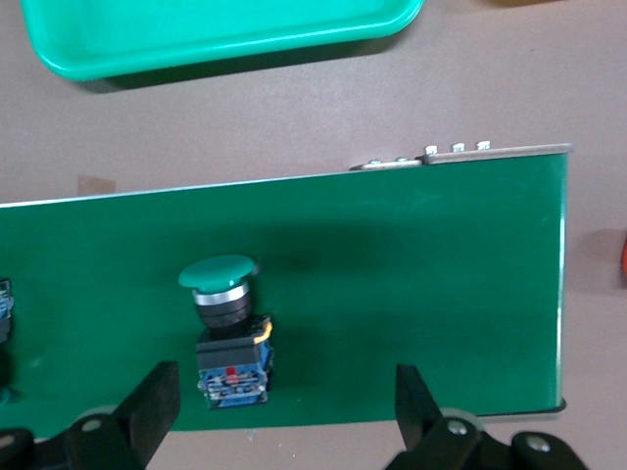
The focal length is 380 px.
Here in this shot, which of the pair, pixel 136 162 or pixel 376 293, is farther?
pixel 136 162

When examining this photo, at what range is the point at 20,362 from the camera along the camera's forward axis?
22.9 centimetres

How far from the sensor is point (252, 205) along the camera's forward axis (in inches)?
8.16

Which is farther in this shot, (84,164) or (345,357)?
(84,164)

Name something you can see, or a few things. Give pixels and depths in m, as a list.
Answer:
- green-capped button (230,333): 0.195 m
- green tray (215,34): 0.257 m

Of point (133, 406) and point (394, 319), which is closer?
point (133, 406)

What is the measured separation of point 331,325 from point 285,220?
66mm

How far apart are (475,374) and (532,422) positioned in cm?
13.0

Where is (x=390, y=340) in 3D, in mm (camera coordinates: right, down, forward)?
(43, 60, 218)

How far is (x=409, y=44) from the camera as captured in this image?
0.255 metres

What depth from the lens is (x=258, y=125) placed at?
0.269m

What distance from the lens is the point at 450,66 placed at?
25.6cm

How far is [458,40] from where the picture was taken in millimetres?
253

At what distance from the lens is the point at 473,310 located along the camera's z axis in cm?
21.5

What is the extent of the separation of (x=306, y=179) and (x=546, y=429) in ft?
0.921

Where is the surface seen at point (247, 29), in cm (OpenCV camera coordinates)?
(-4.7, -14.0, 25.6)

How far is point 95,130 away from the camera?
27.5cm

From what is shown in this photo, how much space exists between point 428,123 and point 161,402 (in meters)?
0.231
